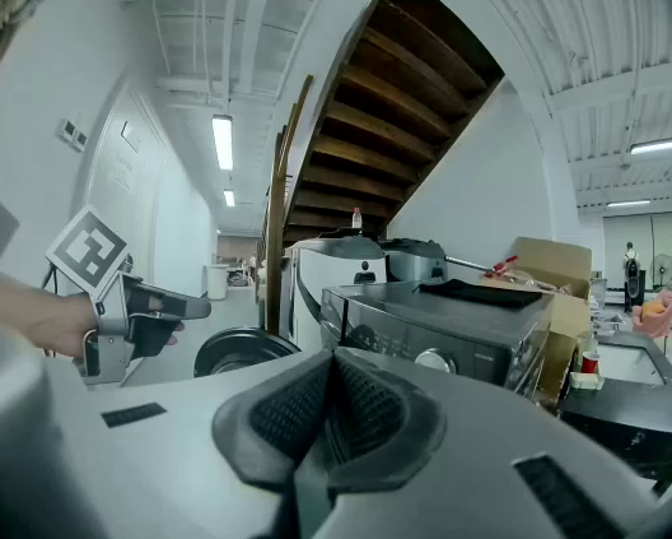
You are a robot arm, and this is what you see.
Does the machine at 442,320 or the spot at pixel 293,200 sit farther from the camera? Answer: The spot at pixel 293,200 is the farther one.
